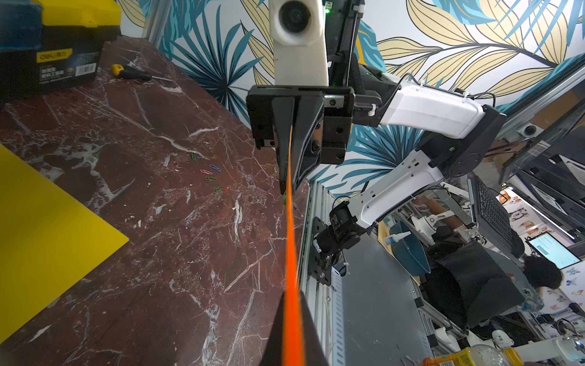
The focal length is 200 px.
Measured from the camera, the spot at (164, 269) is 12 in away.
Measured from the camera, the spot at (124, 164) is 14 in away.
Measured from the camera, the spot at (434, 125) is 13 in away.
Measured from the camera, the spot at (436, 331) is 28 in away.
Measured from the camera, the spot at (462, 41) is 22 in away.
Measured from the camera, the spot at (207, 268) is 14 in away.
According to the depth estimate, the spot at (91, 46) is 14 in from the camera.
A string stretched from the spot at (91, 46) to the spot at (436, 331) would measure 45 in.
